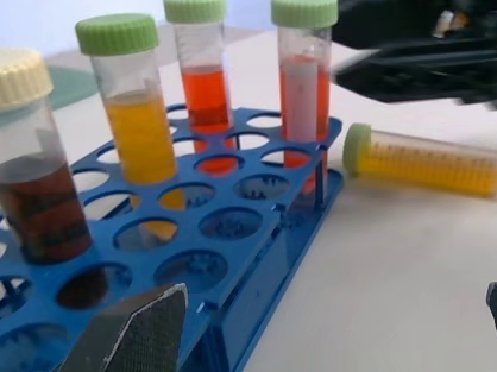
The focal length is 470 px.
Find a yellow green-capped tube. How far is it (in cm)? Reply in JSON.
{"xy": [428, 164], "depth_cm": 31.1}
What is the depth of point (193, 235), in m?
0.199
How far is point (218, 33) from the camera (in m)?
0.269
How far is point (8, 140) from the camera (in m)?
0.156
